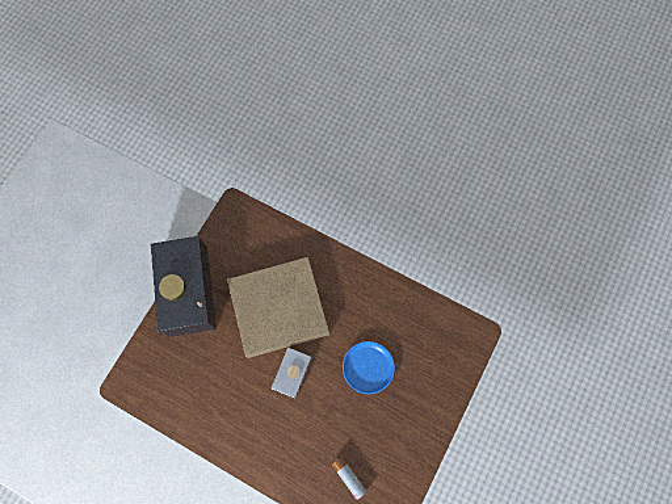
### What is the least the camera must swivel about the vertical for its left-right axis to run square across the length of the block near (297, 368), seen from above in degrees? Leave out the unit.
25

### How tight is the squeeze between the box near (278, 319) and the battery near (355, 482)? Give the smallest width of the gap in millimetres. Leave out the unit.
202

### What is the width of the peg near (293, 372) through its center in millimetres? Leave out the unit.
22

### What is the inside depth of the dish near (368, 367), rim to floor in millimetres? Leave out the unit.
11

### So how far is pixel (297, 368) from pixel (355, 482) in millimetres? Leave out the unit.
208

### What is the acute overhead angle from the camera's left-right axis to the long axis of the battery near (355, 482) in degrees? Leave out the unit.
53

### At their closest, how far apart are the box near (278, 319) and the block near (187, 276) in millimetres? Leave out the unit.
34

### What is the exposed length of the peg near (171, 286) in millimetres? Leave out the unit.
15

